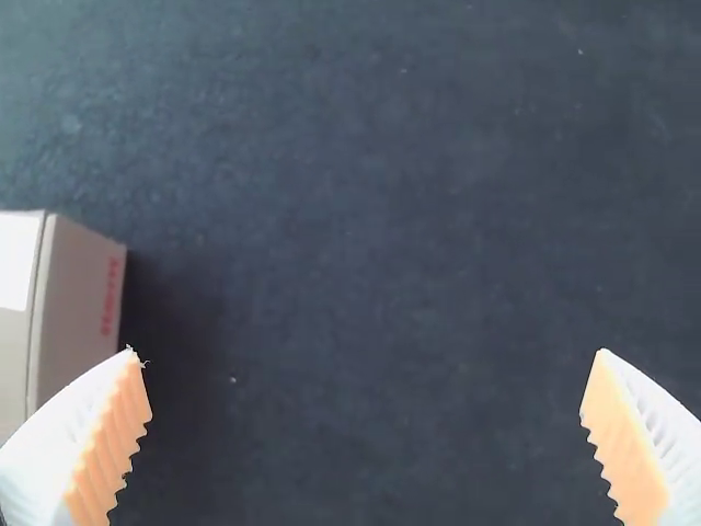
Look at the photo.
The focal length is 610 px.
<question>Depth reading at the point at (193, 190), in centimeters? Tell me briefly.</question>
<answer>It's about 34.3 centimeters away.</answer>
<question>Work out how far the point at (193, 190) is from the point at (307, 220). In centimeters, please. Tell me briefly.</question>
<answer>Somewhere around 7.2 centimeters.</answer>
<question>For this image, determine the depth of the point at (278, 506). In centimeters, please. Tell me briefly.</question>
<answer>Around 31.0 centimeters.</answer>
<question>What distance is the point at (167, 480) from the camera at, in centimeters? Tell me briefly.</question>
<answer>Around 31.5 centimeters.</answer>
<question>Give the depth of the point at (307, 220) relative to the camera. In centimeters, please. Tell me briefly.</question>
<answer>33.5 centimeters, roughly.</answer>
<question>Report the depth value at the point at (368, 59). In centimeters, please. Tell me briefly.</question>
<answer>Estimated at 35.1 centimeters.</answer>
